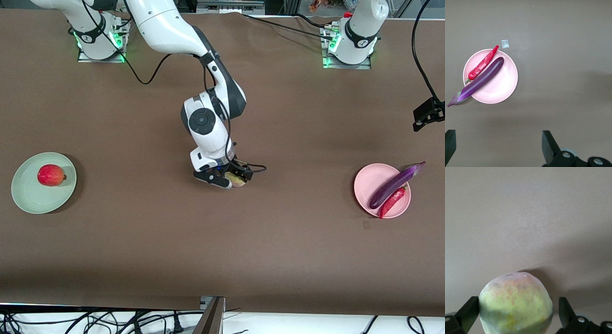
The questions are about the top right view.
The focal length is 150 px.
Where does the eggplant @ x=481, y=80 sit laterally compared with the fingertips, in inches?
3.3in left
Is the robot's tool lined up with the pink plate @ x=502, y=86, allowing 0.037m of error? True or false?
True
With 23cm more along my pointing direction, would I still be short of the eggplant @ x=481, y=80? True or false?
True
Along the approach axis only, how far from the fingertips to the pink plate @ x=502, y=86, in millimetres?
Roughly 381mm
